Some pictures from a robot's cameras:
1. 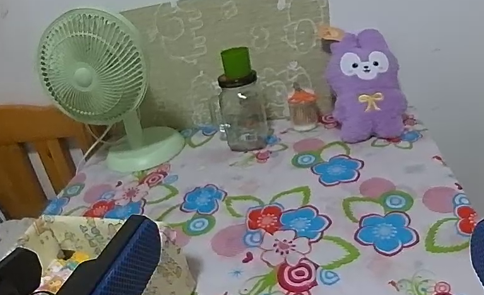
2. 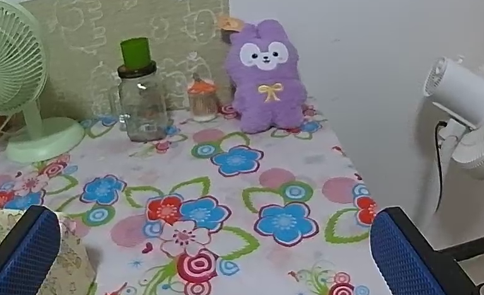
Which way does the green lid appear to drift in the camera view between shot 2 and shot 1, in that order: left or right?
Right.
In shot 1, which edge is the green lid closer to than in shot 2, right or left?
Right.
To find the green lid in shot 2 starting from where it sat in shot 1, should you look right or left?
Left.
